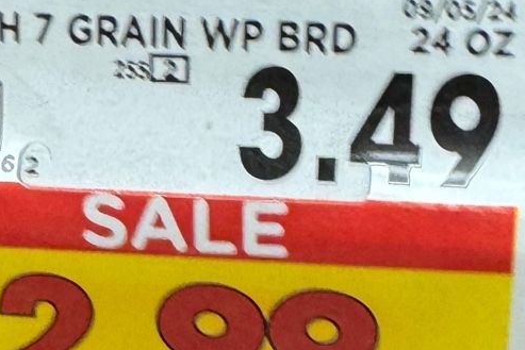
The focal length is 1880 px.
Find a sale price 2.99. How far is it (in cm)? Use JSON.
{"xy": [198, 334], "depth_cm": 19.2}
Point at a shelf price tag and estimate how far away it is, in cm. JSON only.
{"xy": [211, 272], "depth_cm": 18.5}
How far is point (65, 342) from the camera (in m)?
0.195
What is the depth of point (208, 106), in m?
0.176
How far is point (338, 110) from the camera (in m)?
0.174
